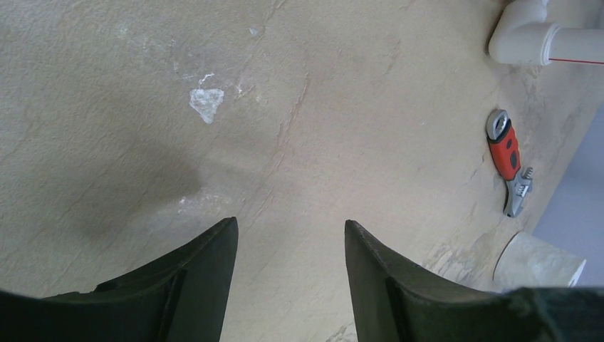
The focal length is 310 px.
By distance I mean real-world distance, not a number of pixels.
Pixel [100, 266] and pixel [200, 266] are 8.7 centimetres apart.
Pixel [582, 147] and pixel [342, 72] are 78.6 centimetres apart.
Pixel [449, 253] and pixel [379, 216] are 19.3 centimetres apart.
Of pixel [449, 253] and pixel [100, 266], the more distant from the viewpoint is pixel [449, 253].
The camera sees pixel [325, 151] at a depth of 20.8 centimetres.
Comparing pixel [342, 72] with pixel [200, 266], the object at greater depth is pixel [342, 72].
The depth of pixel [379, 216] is 27.8 centimetres.
